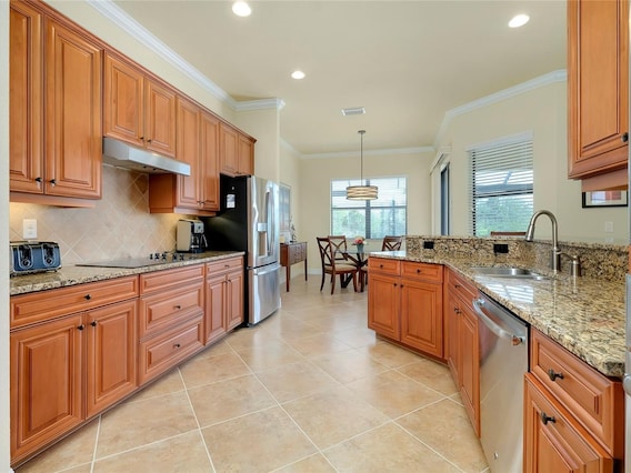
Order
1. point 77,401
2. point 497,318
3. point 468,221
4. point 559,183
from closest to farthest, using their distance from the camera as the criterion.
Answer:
point 497,318
point 77,401
point 559,183
point 468,221

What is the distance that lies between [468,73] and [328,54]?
1701 millimetres

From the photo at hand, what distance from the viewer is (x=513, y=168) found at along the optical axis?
13.8 ft

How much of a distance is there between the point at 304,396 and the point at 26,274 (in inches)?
71.6

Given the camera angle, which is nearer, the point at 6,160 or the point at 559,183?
the point at 6,160

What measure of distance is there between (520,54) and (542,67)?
1.56 ft

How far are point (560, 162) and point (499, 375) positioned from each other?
3421 millimetres

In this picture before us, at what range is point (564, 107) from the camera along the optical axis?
3.69 m

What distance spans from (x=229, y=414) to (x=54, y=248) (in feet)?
4.80

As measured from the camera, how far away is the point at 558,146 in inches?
145

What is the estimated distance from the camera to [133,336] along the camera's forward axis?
2075mm

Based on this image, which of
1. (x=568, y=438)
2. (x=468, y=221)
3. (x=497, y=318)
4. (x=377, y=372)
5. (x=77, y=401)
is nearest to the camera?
(x=568, y=438)

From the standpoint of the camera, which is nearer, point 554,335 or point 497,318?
point 554,335

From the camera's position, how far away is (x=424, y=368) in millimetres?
2623

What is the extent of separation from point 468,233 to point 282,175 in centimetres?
364

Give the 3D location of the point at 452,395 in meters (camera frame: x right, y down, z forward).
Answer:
(0.94, 1.10, 2.19)

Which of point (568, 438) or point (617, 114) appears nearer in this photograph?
point (568, 438)

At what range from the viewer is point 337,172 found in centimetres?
762

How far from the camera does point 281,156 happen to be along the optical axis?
6.48 meters

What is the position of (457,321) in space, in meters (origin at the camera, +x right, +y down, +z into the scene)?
(0.97, 0.58, 2.18)

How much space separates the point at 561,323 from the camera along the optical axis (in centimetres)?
96

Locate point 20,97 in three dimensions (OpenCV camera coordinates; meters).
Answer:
(-1.54, -0.73, 1.64)

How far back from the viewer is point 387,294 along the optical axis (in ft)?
10.3
